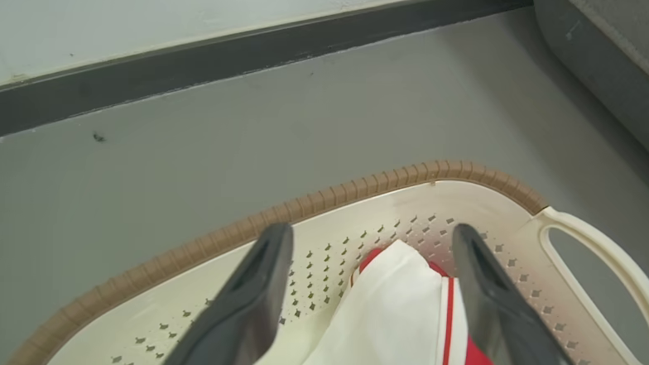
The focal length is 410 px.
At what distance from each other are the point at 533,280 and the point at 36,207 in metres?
0.38

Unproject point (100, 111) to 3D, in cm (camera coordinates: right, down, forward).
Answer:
(-20.4, -6.5, 39.2)

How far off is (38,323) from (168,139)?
179mm

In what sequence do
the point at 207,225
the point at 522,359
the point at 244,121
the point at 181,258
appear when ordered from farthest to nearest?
the point at 244,121 > the point at 207,225 > the point at 181,258 > the point at 522,359

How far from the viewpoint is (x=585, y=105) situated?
0.47 m

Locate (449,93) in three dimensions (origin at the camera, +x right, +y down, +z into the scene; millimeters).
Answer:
(146, -104, 461)

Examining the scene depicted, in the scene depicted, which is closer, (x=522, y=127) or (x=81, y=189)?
(x=81, y=189)

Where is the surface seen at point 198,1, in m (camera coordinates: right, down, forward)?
(-0.106, -0.154, 0.364)

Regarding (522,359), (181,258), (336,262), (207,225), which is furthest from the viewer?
(207,225)

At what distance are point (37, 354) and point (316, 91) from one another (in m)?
0.34

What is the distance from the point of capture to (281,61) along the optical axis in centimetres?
44.9

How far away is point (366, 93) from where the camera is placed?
445 millimetres

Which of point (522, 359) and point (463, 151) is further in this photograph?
point (463, 151)

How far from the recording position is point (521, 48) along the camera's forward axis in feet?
1.69

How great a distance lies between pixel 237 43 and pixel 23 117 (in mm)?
196

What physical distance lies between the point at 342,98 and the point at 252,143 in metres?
0.11

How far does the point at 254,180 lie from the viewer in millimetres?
372

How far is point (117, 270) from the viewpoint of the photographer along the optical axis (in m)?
0.32

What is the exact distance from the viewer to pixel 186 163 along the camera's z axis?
0.37 m

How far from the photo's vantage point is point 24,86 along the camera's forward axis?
0.35 metres

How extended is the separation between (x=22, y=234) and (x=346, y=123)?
0.960 ft

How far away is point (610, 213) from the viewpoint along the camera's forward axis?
1.309 feet

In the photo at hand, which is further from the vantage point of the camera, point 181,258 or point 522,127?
point 522,127
